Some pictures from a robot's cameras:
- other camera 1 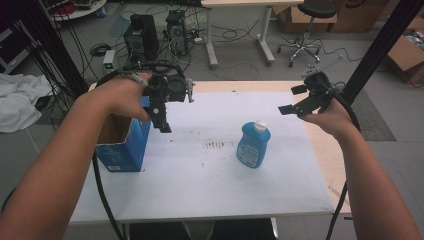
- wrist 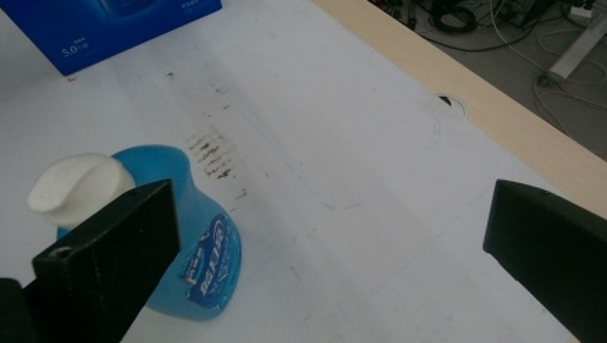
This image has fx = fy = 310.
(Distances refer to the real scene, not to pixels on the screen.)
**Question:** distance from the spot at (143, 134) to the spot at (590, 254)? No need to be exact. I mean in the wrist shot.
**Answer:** Around 40 centimetres.

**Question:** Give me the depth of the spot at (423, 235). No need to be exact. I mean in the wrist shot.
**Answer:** Around 30 centimetres.

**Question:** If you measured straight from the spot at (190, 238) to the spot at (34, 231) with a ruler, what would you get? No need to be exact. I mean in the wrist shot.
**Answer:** Around 23 centimetres.

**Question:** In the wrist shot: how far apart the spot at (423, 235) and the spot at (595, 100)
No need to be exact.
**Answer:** Around 148 centimetres.

